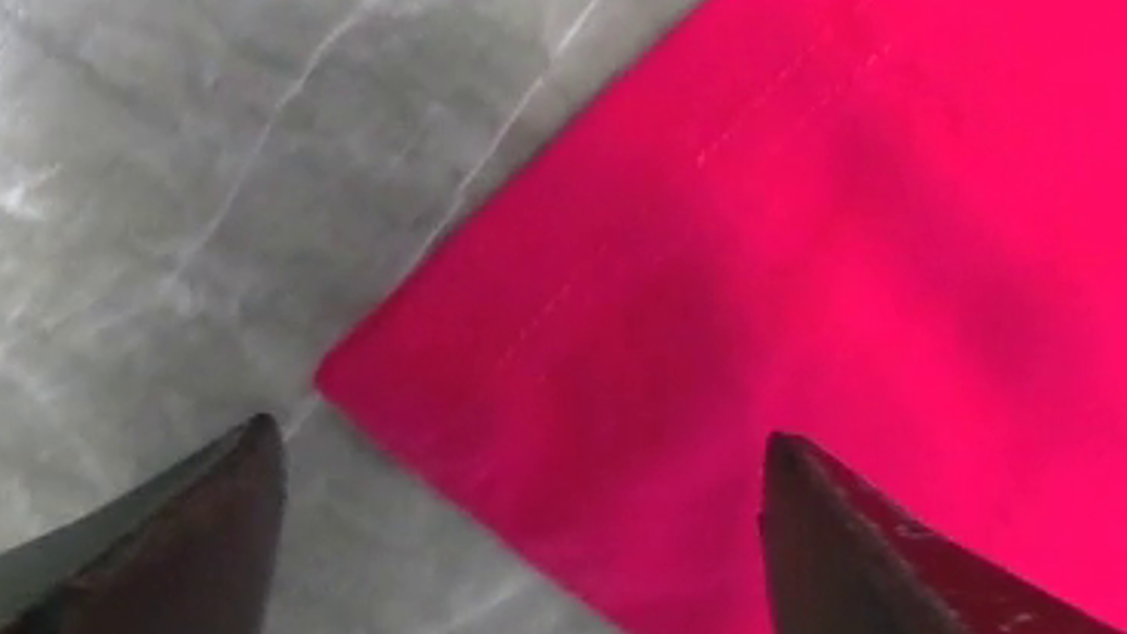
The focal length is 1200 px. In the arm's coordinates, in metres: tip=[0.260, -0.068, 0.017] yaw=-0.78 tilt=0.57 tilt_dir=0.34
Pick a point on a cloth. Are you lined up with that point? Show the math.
Cloth: pixel (1091, 182)
Where the gripper would land: (501, 420)
Error right in the image ≈ 0.081 m
Error up in the image ≈ 0.029 m
Image right, in the arm's axes = (cos(yaw), sin(yaw)) = (cos(-0.78), sin(-0.78)) = (0.711, -0.703)
Image up, in the arm's axes = (-sin(yaw), cos(yaw)) = (0.703, 0.711)
Move = error right · image right + error up · image up = 0.081 · (0.711, -0.703) + 0.029 · (0.703, 0.711) = (0.078, -0.036) m
Goal = tip + move = (0.260, -0.068) + (0.078, -0.036) = (0.338, -0.104) m
Length of the move = √(0.078² + (-0.036)²) = 0.086 m
Lined up (within 0.02 m)? 0.086 ≥ 0.02, so no
